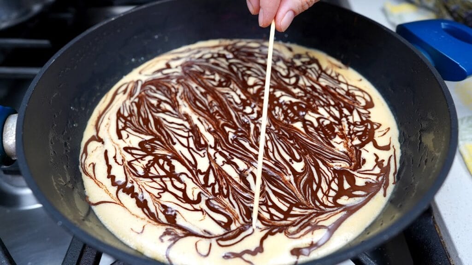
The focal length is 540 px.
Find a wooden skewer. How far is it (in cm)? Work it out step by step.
Position in the image: (262, 129)
Edge pixels: (254, 228), (274, 20)
Span in the image = √((274 − 254)² + (228 − 20)²) = 209 px
Real span ≈ 13.5 cm
Distance from the camera = focal length × real span / span in the image = 540 × 13.5 / 209 = 34.9 cm
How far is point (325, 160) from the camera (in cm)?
39.5
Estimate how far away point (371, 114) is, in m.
0.44
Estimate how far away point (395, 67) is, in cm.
43.7
